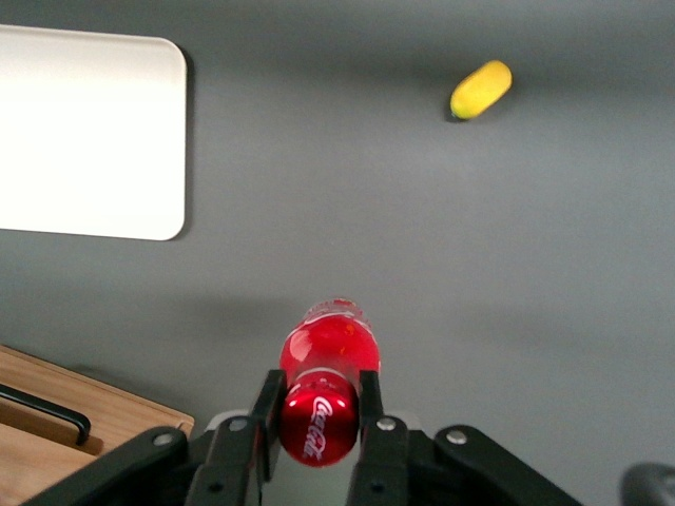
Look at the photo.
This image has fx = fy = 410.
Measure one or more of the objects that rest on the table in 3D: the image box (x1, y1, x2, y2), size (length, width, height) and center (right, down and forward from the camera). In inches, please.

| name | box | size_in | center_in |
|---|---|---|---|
| yellow mango | [449, 60, 513, 120] | [3.2, 1.8, 1.9] | [7.1, -8.2, 20.6] |

